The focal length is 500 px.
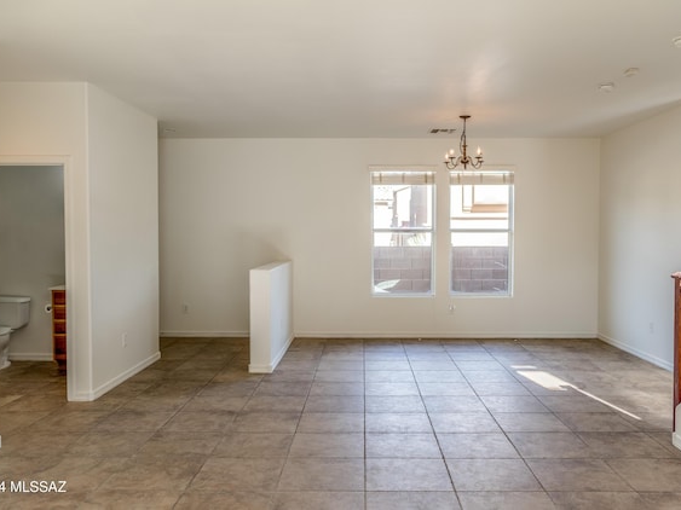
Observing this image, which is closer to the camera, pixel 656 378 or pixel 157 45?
pixel 157 45

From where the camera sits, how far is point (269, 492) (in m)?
2.73

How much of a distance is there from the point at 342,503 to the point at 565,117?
15.3 ft

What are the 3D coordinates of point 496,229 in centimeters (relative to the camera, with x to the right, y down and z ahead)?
(213, -35, 676)

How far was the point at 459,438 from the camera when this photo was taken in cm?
343

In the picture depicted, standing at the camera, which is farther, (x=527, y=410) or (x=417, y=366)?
(x=417, y=366)

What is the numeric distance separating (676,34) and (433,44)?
1.52 m

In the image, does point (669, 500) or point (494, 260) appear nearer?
point (669, 500)

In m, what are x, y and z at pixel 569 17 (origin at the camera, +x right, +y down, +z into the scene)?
(1.34, -1.39, 2.88)

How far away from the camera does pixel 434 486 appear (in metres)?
2.77

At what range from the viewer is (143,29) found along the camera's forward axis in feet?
10.2

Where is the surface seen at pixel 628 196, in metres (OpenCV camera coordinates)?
(3.44, -0.70, 5.88)

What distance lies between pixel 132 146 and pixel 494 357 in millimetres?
4509

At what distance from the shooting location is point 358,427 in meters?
3.65

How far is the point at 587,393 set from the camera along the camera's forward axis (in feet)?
14.3

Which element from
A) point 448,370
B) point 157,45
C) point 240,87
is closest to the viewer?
point 157,45

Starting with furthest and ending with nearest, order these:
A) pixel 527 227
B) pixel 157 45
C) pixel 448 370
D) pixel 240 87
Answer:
pixel 527 227 → pixel 448 370 → pixel 240 87 → pixel 157 45

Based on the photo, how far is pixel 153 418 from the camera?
385cm

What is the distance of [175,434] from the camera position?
3.55 m

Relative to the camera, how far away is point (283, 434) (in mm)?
3520

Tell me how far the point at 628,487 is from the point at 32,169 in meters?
6.18

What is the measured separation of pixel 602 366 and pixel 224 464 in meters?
4.12

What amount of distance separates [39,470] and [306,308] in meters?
4.05
